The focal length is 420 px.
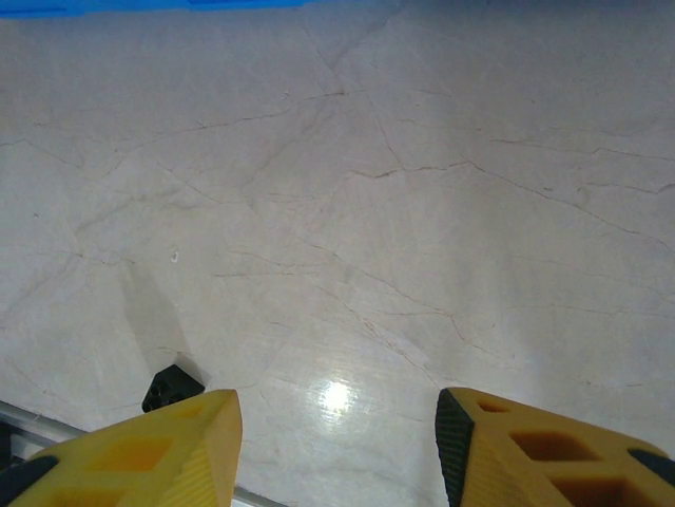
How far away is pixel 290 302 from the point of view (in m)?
0.270

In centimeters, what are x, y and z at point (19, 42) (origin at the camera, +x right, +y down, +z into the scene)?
(-23.9, -16.1, 31.3)

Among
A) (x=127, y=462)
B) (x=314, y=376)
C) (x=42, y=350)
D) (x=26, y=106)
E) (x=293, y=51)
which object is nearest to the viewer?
(x=127, y=462)

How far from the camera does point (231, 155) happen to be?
27.0 centimetres

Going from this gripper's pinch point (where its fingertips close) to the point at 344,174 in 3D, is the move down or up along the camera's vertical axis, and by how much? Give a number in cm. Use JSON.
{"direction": "up", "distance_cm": 8.3}

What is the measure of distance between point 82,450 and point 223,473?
0.026 m

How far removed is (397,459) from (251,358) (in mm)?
115

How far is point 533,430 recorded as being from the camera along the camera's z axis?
0.070 metres

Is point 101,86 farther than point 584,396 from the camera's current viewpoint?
Yes

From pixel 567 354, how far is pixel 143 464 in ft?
0.721

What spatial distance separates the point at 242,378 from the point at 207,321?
0.154 feet

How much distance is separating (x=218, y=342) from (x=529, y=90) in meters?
0.247

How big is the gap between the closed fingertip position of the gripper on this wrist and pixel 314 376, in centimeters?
18.5

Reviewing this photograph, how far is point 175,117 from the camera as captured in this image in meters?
0.279

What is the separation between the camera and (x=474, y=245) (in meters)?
0.230

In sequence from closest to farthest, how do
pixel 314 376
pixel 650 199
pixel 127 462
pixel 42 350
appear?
1. pixel 127 462
2. pixel 650 199
3. pixel 314 376
4. pixel 42 350

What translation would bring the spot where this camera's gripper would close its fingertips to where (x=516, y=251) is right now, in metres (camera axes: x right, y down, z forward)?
(0.098, -0.037, 0.130)

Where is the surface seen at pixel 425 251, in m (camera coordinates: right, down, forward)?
(0.053, -0.002, 0.238)

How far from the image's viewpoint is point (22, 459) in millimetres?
380

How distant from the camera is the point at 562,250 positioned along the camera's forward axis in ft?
0.708

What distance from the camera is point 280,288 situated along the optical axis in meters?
0.271

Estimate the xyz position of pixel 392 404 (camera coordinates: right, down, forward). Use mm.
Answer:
(37, 92, 257)

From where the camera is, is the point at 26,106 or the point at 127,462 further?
the point at 26,106

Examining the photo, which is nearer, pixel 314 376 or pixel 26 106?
pixel 314 376

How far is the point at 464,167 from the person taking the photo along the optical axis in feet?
0.741

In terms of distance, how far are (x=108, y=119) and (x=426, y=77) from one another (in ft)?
0.739

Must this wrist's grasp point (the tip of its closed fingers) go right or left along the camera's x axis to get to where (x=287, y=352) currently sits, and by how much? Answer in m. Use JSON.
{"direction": "left", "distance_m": 0.031}
